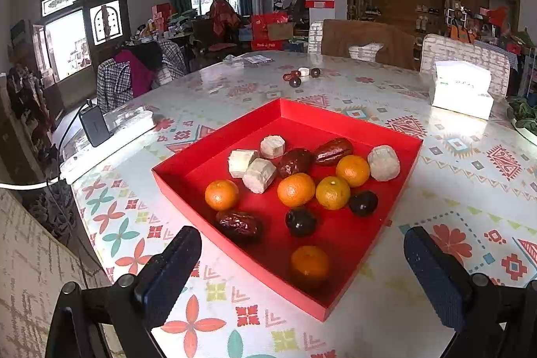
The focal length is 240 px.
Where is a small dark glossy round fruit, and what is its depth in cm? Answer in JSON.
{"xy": [300, 221], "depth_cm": 19.6}
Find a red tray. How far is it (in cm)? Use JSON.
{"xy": [346, 235], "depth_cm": 20.6}
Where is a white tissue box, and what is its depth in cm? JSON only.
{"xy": [455, 97], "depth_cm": 41.0}
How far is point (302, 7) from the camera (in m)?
2.485
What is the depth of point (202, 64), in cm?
310.2
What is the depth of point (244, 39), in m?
3.387
